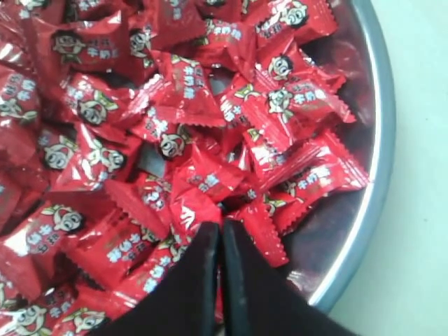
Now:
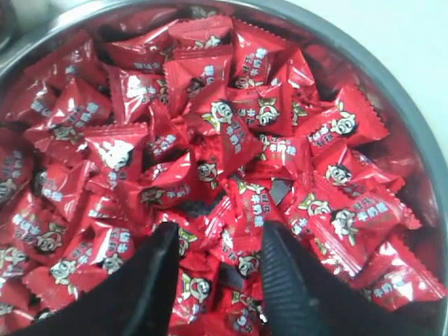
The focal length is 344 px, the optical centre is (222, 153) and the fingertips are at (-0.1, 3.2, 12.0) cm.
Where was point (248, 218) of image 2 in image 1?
[177, 87]
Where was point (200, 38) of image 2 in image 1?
out of view
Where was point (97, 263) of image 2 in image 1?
out of view
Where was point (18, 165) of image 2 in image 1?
out of view
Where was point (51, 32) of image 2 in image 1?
out of view
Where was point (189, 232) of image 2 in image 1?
[109, 99]
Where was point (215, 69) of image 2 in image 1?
out of view
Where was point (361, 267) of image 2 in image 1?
[289, 146]
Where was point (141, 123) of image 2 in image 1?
out of view
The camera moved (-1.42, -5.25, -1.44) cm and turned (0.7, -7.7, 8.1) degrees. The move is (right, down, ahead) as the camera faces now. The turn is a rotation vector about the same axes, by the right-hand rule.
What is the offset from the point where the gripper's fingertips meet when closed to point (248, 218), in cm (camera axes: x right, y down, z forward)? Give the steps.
Same point in image 1: (177, 87)
Lens distortion: small
With the camera's turn undone = (177, 87) rotated by (-0.7, 7.7, -8.1) degrees = (215, 96)
Disparity in y = 96 − 218 = -122 px
Pixels from centre = 96 − 153 = -57 px
Depth = (focal length × move down − pixels from centre × move ahead) ÷ disparity = (344 × (-5.25) − (-57) × (-1.44)) ÷ (-122) = (-1806 − 82.08) ÷ (-122) = -1888.08 ÷ (-122) = 15.5 cm
Right of the camera = (x − centre x) × depth ÷ focal length = (248 − 222) × 15.5 ÷ 344 = 1.2 cm
Down from the camera = (y − centre y) × depth ÷ focal length = (218 − 153) × 15.5 ÷ 344 = 2.9 cm
From the fingertips = (right, down, depth) − fingertips = (1.2, 2.9, 15.5) − (-0.1, 3.2, 12.0) = (1.3, -0.3, 3.5) cm
Between the fingers? no
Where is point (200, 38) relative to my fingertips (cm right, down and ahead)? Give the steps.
Same point in image 1: out of view, so can't triangulate
Estimated depth ≈ 16.4 cm
Right of the camera = (x − centre x) × depth ÷ focal length = (200 − 222) × 16.4 ÷ 344 = -1.0 cm
Down from the camera = (y − centre y) × depth ÷ focal length = (38 − 153) × 16.4 ÷ 344 = -5.5 cm
From the fingertips = (right, down, depth) − fingertips = (-1.0, -5.5, 16.4) − (-0.1, 3.2, 12.0) = (-0.9, -8.7, 4.4) cm
Between the fingers? no
